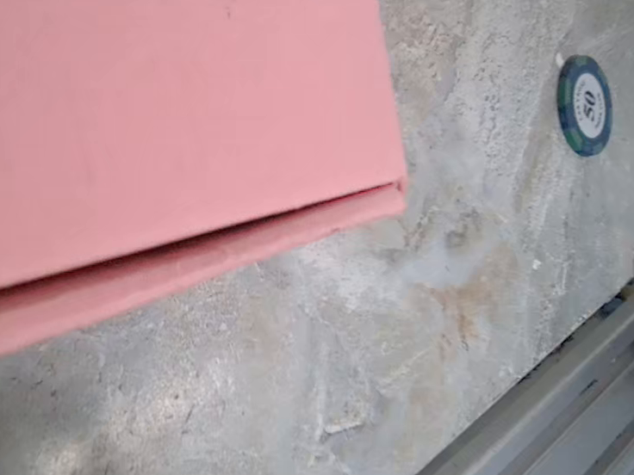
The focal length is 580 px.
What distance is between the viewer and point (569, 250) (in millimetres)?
282

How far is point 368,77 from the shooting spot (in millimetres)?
135

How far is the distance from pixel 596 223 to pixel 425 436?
0.141 m

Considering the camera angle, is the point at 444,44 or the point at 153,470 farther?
the point at 444,44

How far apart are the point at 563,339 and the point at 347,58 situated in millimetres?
189

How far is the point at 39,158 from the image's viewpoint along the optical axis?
82 millimetres

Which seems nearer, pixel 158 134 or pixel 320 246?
pixel 158 134

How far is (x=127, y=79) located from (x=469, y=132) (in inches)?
6.55

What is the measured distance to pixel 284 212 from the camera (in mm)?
119

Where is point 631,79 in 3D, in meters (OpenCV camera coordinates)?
(0.145, -0.069, 0.330)

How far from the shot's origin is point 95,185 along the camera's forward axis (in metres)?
0.088

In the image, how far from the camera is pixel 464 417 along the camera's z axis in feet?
0.739

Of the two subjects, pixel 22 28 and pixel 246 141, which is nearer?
pixel 22 28

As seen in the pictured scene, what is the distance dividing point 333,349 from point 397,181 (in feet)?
0.206

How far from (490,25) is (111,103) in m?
0.194

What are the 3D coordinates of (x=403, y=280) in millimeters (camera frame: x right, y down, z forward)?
(26, 14, 206)

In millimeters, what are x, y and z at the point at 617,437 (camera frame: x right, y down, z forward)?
(128, 85, 291)

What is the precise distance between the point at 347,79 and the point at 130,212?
60mm

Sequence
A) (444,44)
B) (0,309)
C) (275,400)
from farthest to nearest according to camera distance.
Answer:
(444,44) > (275,400) > (0,309)

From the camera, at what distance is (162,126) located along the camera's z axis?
0.320ft

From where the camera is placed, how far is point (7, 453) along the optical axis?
0.112 m

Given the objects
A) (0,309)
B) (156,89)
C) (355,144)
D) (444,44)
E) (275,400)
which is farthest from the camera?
(444,44)

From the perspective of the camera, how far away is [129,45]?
95 millimetres
